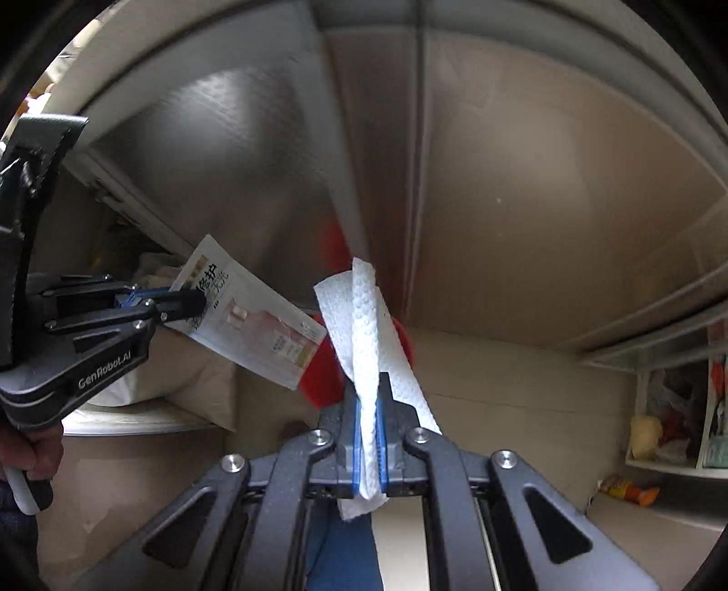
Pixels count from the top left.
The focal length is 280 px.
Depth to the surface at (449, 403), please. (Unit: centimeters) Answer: 64.3 centimeters.
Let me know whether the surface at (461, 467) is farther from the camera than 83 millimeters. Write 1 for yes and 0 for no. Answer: 0
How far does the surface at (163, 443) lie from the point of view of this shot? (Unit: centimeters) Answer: Estimated at 39.4 centimeters.
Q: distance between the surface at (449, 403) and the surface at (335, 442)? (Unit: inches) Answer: Straight line: 25.0 inches.
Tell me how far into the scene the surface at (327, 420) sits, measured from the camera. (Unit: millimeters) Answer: I'd estimate 93 millimeters.
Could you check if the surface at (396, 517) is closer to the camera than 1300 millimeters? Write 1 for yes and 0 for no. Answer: 1
